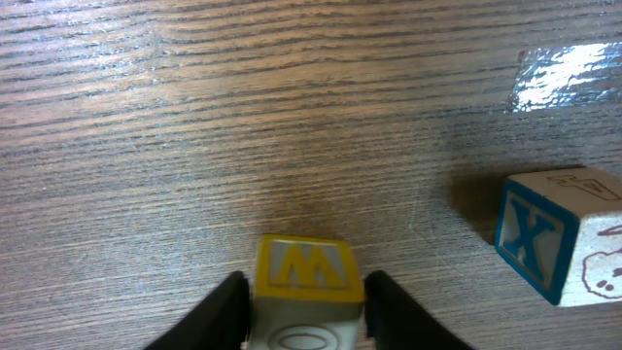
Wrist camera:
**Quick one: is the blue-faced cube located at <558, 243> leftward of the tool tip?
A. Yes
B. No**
B

